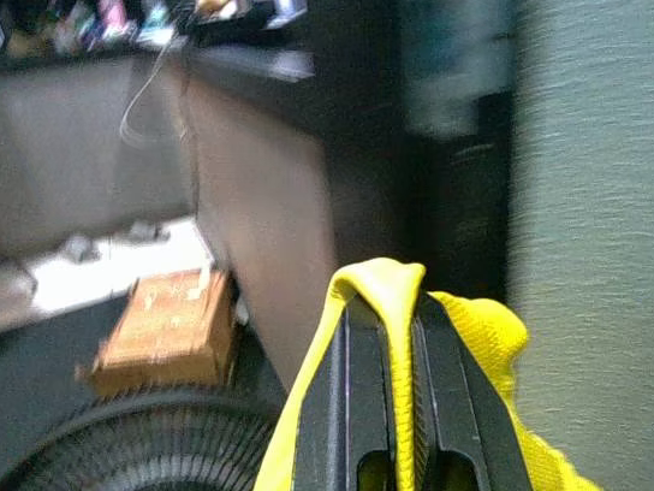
Is the spot at pixel (x=111, y=352) farther from the camera than the spot at pixel (x=457, y=350)?
A. No
B. Yes
B.
Is the spot at pixel (x=167, y=469) farther from the camera than the spot at pixel (x=229, y=33)?
A. No
B. Yes
A.
Is the spot at pixel (x=452, y=305) farther from the camera than the spot at pixel (x=253, y=23)?
A. No
B. Yes
A.
depth of the spot at pixel (x=200, y=39)
A. 59.3 centimetres
B. 93.3 centimetres
B.
